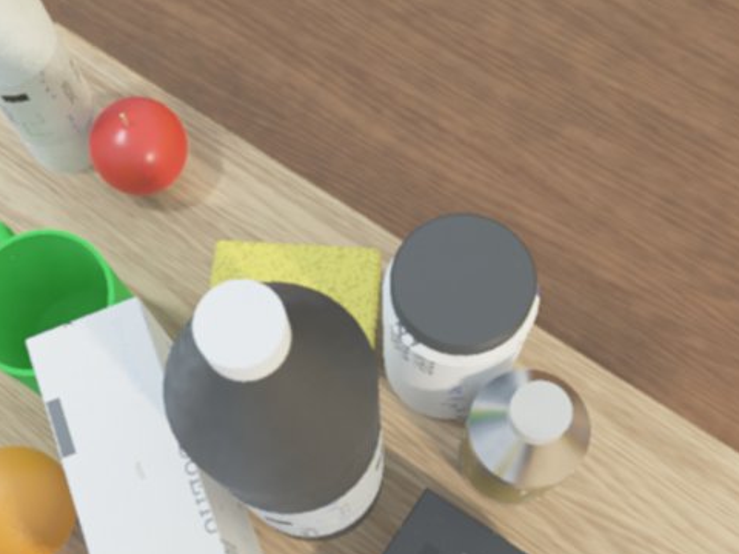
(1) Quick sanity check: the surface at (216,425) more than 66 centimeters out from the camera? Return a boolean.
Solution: false
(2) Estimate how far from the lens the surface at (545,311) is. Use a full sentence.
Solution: Along the camera's viewing axis, the surface at (545,311) is 153.9 centimeters out.
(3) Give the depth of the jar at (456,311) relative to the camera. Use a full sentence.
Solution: The estimated depth of the jar at (456,311) from the camera is 46.2 centimeters.
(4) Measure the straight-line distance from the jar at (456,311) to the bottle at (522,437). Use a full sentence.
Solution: The jar at (456,311) and the bottle at (522,437) sit about 7.2 centimeters from each other.
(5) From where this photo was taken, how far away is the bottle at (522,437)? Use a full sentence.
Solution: In this image, the depth of the bottle at (522,437) is roughly 46.8 centimeters.
